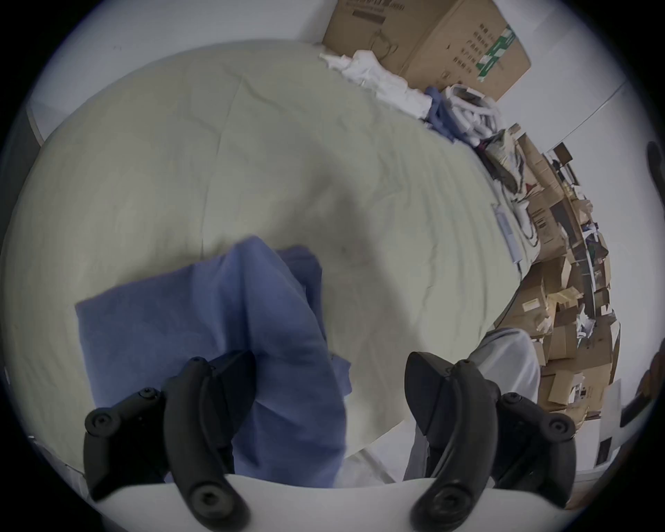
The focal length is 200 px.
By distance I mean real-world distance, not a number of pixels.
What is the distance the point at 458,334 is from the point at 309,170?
27.5 cm

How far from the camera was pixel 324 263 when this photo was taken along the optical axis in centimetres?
18.2

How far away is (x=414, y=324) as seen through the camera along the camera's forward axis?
0.194 metres

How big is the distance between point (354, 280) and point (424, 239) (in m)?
0.118

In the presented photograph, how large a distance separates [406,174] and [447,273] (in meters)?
0.156

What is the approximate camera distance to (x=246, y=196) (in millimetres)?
177

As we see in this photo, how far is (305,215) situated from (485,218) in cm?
37.1

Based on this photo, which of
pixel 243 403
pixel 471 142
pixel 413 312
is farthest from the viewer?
pixel 471 142

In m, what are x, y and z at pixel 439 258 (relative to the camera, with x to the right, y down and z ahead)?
(0.140, -0.011, 0.233)

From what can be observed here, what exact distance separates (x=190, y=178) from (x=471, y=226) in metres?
0.416

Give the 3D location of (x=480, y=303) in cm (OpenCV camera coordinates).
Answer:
(22.3, 5.5, 24.0)

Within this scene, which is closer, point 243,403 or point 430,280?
point 243,403

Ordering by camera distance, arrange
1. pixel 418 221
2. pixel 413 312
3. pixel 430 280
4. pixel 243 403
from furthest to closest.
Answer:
pixel 418 221 > pixel 430 280 > pixel 413 312 > pixel 243 403

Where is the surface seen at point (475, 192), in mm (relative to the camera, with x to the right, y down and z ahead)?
(315, -165, 340)

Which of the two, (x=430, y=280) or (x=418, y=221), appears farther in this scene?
(x=418, y=221)

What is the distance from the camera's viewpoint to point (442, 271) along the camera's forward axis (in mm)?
229

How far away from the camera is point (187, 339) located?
4.69 inches

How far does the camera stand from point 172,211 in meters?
0.149

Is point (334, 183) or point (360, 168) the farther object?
point (360, 168)

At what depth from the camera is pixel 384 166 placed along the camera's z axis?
254 millimetres

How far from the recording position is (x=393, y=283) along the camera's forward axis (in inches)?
7.87

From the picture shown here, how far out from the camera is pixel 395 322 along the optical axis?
18.8 centimetres

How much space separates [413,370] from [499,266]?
34.1 centimetres
